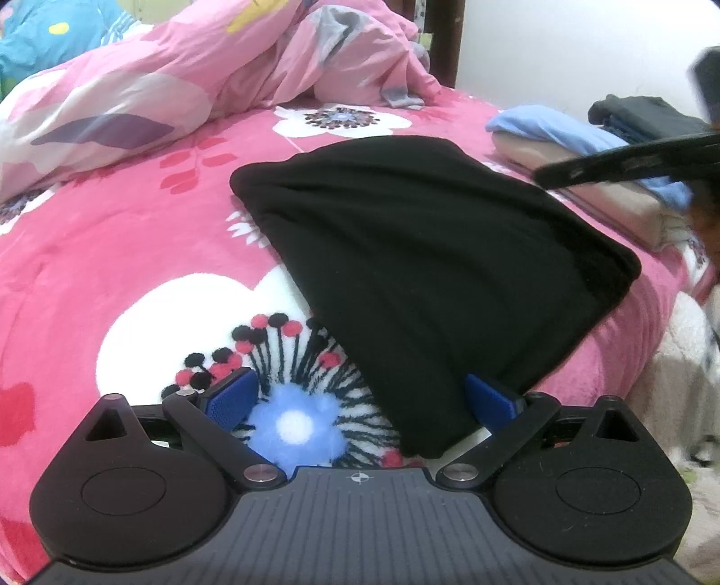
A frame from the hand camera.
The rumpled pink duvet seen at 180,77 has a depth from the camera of 14 in.
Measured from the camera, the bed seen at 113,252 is 9 in away.
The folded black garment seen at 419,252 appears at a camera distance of 8 in.
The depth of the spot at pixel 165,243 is 9 in.
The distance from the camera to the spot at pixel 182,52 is 13 in.
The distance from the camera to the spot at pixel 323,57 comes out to 20 in.
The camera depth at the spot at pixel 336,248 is 8 in.
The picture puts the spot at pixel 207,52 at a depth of 14 in.
